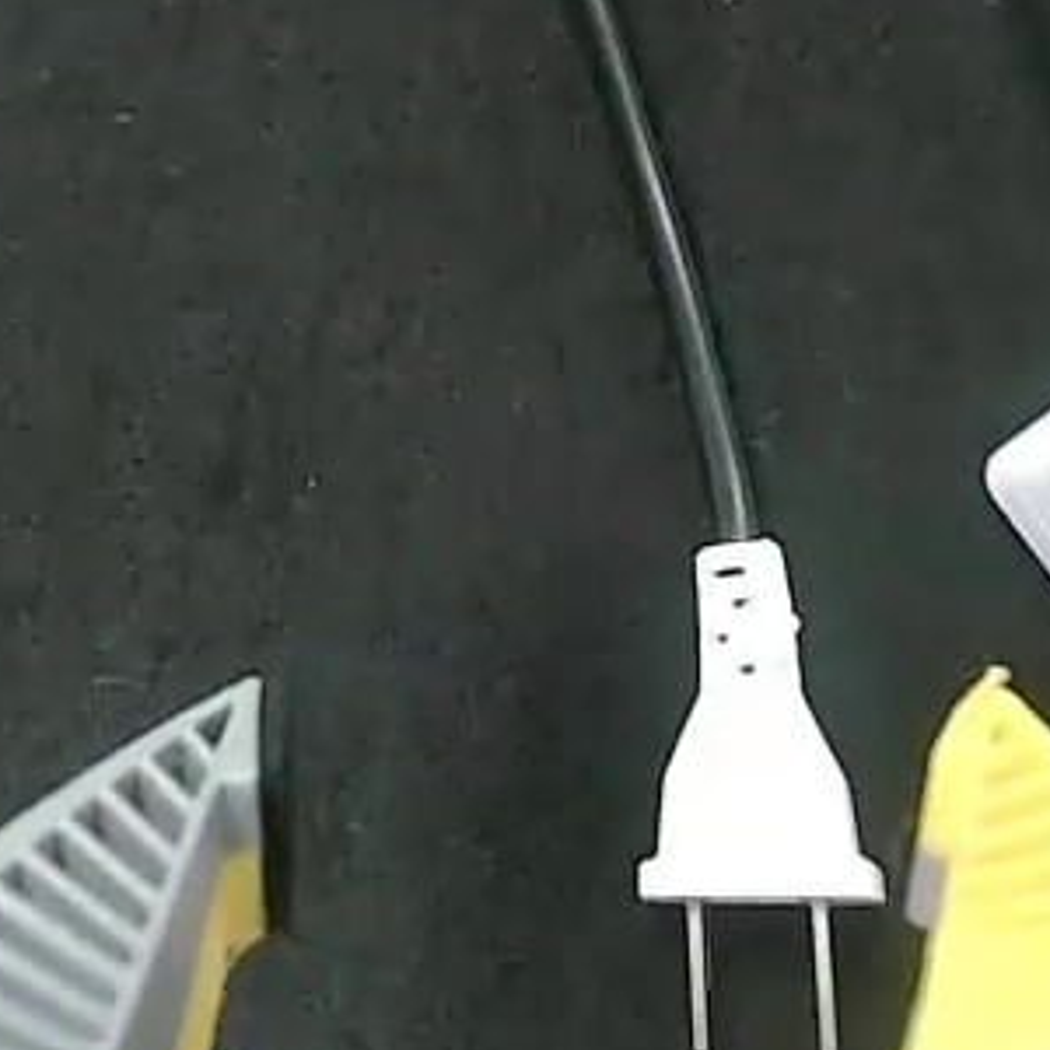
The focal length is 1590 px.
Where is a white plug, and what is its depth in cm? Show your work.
Position in the image: (757, 803)
Edges: (660, 835), (844, 778)
Span in pixels = sqrt((844 - 660)^2 + (835 - 778)^2) = 193 px
True span: about 1.9 cm
Distance from the camera = focal length * true span / span in pixels = 1590 * 1.9 / 193 = 15.7 cm
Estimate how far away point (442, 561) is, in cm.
17.8
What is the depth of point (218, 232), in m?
0.183
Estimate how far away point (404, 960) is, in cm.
17.2
